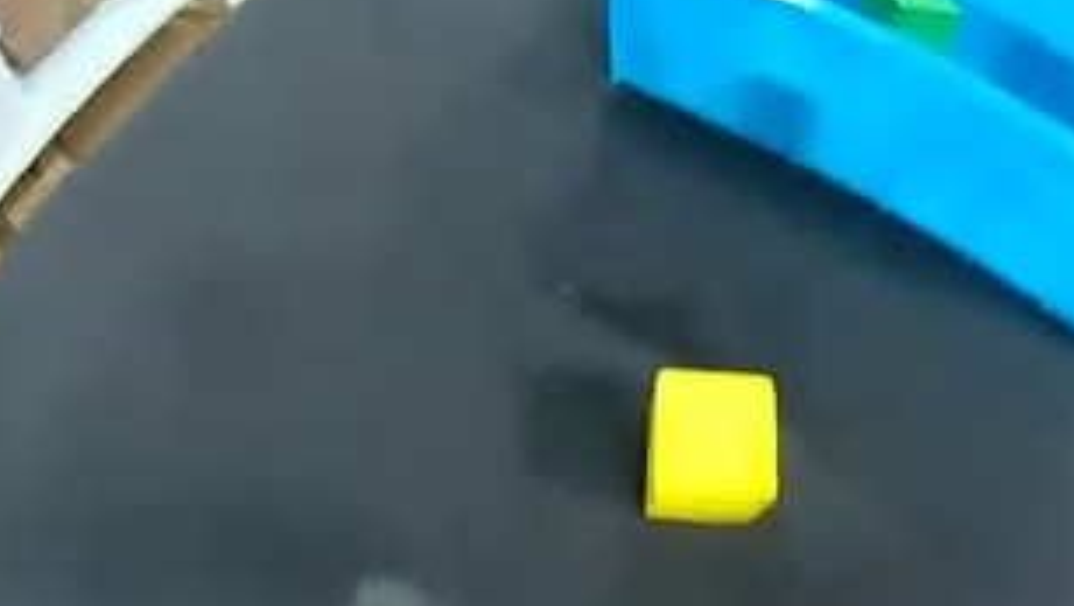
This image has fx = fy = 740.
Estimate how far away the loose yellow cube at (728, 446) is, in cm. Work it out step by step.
Real span: about 3.2 cm
Endpoints: (648, 446), (778, 446)
Apparent span = 778 - 648 = 130 px
Depth = focal length * real span / apparent span = 740 * 3.2 / 130 = 18.2 cm
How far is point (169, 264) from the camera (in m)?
0.24
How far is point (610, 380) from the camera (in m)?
0.22
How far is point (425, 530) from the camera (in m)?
0.20
